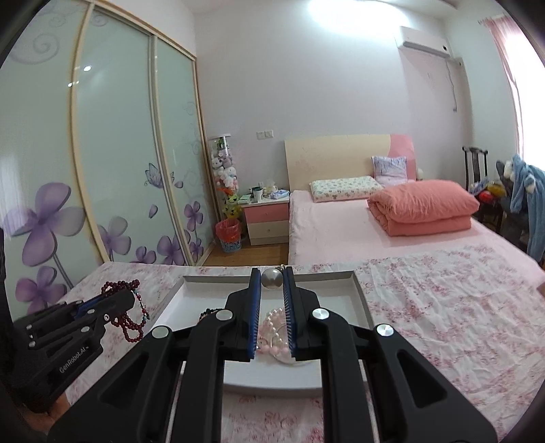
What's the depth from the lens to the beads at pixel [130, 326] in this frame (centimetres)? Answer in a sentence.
In this image, the depth of the beads at pixel [130, 326] is roughly 14.2 cm.
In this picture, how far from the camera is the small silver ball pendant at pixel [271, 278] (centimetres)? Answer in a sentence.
In camera coordinates, the small silver ball pendant at pixel [271, 278] has a depth of 11.7 cm.
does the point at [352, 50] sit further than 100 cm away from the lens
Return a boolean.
true
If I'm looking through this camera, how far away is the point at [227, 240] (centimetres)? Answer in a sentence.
From the lens, the point at [227, 240] is about 204.5 cm away.
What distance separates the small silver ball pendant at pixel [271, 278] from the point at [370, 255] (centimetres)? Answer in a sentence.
The distance of the small silver ball pendant at pixel [271, 278] from the point at [370, 255] is about 98.2 cm.
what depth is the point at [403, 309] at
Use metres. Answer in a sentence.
Relative to the camera, the point at [403, 309] sits at a depth of 0.261 m.
